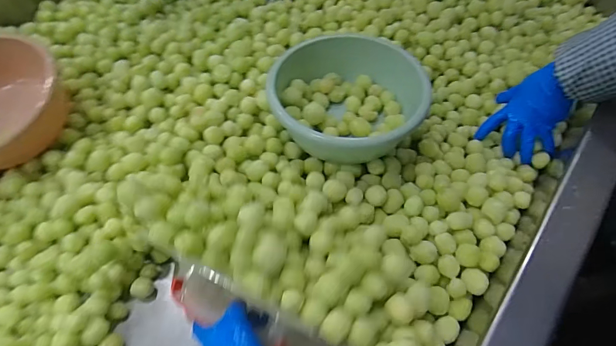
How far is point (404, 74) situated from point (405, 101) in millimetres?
41

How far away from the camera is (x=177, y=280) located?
490mm

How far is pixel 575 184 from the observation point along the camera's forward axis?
44.4 centimetres

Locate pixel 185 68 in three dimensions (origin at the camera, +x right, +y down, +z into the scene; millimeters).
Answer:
(-214, -183, 660)

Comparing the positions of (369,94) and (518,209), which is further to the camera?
(369,94)

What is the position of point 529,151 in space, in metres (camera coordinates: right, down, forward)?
(0.349, -0.035, 0.595)

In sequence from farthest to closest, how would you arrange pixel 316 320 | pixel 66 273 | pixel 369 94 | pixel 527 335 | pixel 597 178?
pixel 369 94, pixel 66 273, pixel 597 178, pixel 316 320, pixel 527 335

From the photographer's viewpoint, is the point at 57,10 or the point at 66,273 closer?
the point at 66,273

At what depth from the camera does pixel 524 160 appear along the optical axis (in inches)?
23.72

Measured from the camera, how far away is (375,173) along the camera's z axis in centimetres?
58.2

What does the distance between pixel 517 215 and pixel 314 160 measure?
303 mm

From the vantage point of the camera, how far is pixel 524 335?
1.154 feet

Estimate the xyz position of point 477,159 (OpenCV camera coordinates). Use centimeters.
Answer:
(27.0, -2.2, 60.2)

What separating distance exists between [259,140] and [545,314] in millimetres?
419

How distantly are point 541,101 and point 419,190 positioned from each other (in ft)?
0.755

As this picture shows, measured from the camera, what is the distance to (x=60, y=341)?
44.8 centimetres

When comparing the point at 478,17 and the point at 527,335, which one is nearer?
the point at 527,335

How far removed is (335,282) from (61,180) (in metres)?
0.436

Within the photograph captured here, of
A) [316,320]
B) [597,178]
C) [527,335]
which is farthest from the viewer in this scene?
[597,178]

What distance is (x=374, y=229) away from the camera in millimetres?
461

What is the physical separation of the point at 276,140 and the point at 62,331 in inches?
14.64

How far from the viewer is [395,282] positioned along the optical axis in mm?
430

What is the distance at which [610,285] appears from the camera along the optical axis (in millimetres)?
836
